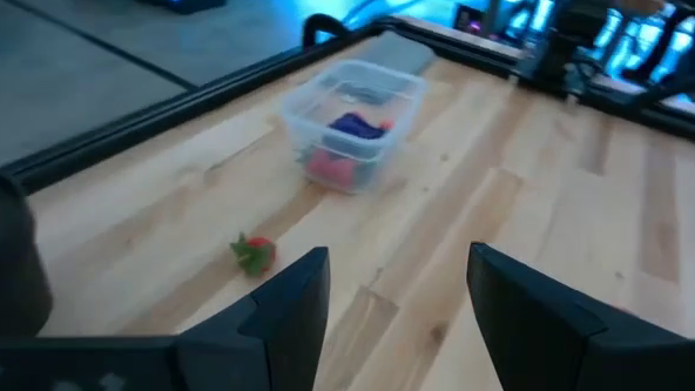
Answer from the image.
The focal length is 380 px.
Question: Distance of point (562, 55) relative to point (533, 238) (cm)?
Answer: 41 centimetres.

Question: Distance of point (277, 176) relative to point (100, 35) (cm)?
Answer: 318 centimetres.

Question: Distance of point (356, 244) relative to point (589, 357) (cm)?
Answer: 32 centimetres.

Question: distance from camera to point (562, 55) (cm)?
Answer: 64 centimetres.

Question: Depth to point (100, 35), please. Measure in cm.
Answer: 283 centimetres.

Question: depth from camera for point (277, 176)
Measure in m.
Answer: 0.44 metres.

